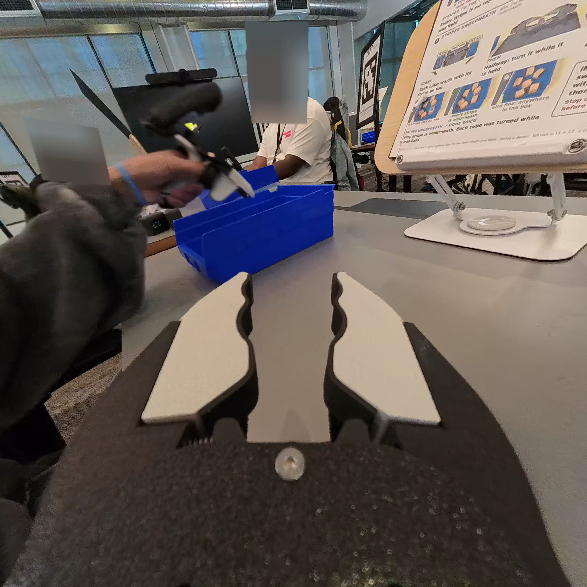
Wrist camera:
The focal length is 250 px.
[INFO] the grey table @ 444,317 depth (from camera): 0.262 m
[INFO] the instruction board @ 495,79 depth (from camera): 0.292 m
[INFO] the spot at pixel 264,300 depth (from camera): 0.371 m
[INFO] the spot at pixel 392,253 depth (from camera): 0.413 m
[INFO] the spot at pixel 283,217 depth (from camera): 0.441 m
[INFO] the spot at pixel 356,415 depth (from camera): 0.068 m
